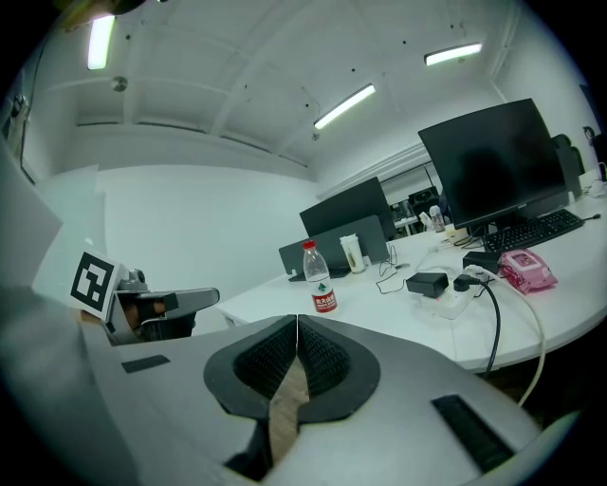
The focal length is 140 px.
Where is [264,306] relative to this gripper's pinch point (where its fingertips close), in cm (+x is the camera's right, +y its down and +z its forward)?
(-17.8, 25.4, 56.1)

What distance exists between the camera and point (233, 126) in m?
2.168

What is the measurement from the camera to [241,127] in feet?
7.368

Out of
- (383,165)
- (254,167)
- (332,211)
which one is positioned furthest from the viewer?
(383,165)

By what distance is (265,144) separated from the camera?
2.833 meters

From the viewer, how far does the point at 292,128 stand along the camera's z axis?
8.587ft

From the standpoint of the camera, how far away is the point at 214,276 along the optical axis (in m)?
1.498

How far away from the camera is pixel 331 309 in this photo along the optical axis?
0.354m

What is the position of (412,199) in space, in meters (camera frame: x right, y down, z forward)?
(2.081, -0.837, 2.247)

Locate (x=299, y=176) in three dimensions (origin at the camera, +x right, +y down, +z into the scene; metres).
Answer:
(-0.055, -1.676, 3.328)

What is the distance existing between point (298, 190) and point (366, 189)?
2.502 meters

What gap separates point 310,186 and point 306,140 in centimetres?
114.8

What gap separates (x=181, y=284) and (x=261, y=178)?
81.79 inches

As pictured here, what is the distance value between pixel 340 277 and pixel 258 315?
43.7 cm

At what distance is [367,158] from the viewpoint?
283.9cm

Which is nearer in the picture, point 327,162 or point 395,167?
point 395,167

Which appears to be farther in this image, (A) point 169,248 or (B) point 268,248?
(B) point 268,248

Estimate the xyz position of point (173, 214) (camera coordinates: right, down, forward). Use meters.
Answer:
(-1.467, -0.346, 1.301)

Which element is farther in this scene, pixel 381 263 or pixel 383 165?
pixel 383 165

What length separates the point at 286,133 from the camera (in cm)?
271.9

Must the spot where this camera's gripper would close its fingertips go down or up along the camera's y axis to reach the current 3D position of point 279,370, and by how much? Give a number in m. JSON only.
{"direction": "down", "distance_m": 0.032}

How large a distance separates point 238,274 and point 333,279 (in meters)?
1.375

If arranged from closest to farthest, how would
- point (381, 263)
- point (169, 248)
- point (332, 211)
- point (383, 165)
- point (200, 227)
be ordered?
point (381, 263) < point (332, 211) < point (169, 248) < point (200, 227) < point (383, 165)

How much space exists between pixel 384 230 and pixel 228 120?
3.109 meters

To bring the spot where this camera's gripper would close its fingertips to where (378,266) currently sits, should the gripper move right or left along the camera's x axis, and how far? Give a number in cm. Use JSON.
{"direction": "right", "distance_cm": 39.6}

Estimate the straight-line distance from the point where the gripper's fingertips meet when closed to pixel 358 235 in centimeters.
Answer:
71.5

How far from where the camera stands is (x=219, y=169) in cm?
187.5
